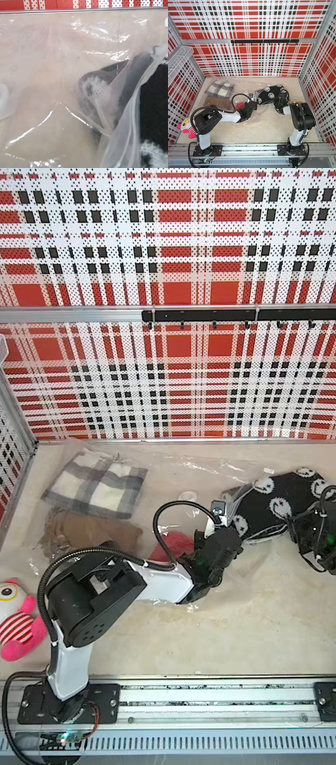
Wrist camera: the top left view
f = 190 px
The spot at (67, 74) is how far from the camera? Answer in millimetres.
The camera is 288mm from the spot at (67, 74).

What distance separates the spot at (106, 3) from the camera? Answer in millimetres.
The depth is 487mm.

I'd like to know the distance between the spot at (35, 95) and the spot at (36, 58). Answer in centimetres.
~7.7cm

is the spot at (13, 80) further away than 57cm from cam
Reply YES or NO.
NO

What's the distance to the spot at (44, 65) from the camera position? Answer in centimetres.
Somewhere near 30.0cm.

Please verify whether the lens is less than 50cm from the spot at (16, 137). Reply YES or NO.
YES

